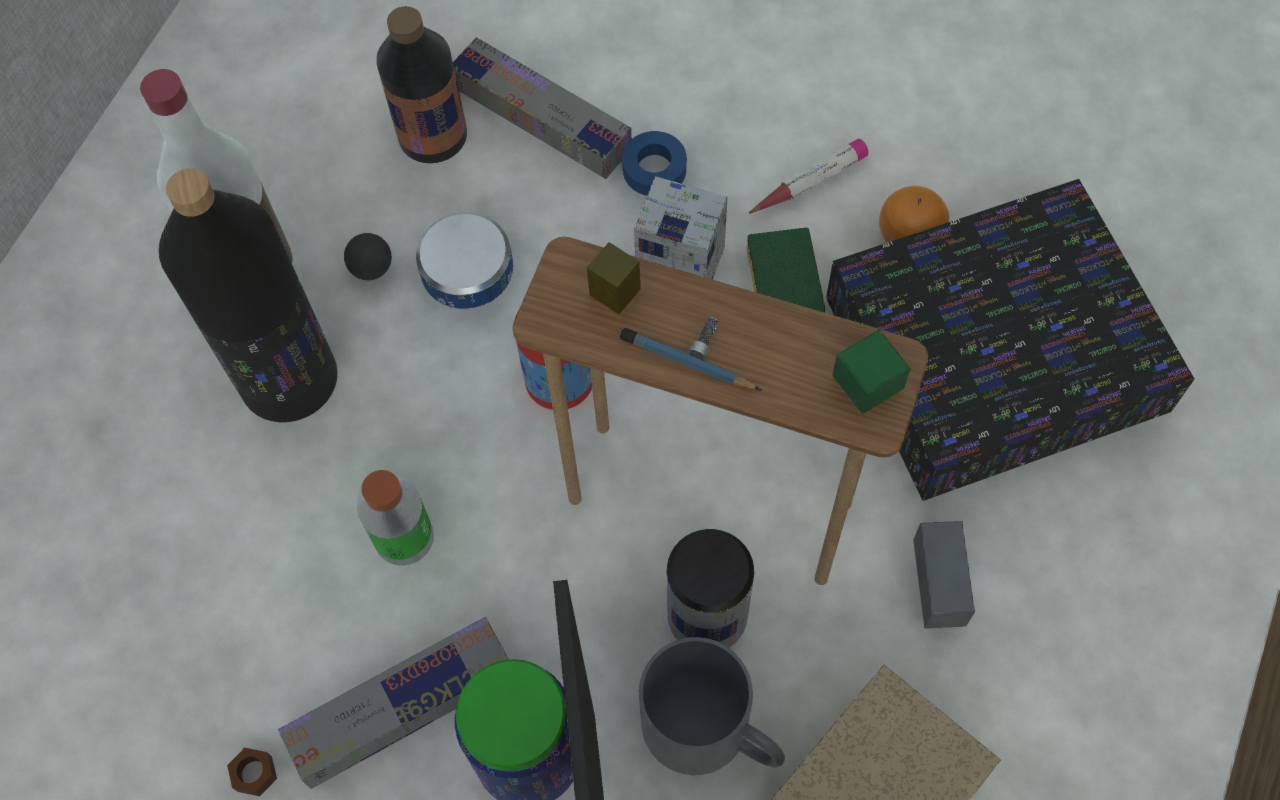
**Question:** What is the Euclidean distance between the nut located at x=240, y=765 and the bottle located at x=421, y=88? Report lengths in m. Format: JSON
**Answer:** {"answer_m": 0.59}

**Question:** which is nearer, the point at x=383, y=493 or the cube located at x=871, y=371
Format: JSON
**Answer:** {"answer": "cube located at x=871, y=371"}

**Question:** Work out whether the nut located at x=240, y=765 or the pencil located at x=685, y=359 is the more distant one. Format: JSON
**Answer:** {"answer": "nut"}

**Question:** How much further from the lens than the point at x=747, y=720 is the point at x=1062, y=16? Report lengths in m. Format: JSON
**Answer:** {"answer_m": 0.37}

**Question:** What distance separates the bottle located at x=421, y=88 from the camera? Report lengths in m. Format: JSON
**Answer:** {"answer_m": 1.35}

